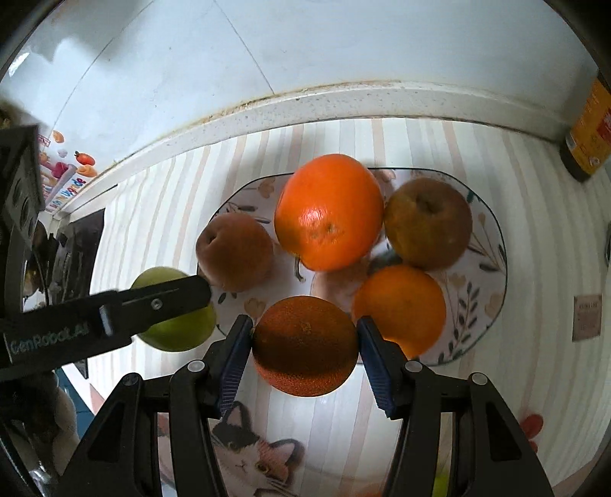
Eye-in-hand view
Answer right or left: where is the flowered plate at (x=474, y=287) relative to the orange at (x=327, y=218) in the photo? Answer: right
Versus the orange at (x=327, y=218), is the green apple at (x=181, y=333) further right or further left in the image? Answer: left
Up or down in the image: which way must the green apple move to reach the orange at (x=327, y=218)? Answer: up
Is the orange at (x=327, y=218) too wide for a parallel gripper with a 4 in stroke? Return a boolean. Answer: false
